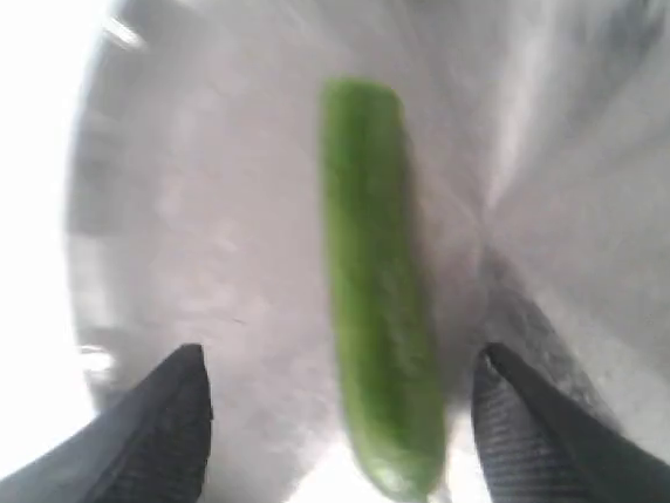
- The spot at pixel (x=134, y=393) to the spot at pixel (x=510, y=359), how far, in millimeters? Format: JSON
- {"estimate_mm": 66}
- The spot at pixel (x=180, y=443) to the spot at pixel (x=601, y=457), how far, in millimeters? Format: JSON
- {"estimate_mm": 66}
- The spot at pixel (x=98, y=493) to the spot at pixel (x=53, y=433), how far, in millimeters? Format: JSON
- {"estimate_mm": 160}
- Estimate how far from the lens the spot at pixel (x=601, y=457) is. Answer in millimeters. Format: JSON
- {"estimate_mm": 77}
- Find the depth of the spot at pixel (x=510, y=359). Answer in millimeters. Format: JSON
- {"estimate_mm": 106}
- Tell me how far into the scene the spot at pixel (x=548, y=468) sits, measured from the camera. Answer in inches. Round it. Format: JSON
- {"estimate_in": 3}
